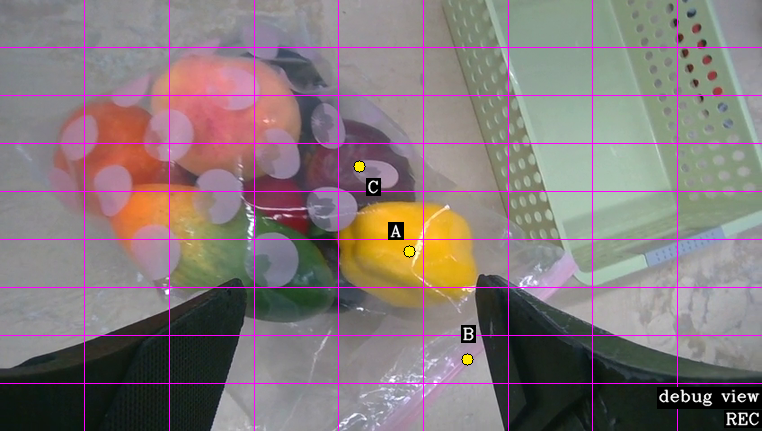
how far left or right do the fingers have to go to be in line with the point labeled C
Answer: Left: 0.007 meters
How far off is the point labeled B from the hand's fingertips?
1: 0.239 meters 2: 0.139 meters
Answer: 2
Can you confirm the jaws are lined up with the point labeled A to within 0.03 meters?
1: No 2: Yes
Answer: 1
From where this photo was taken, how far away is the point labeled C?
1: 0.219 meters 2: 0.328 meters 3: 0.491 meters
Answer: 1
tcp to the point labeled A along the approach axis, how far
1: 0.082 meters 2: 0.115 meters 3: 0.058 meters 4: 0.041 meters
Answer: 3
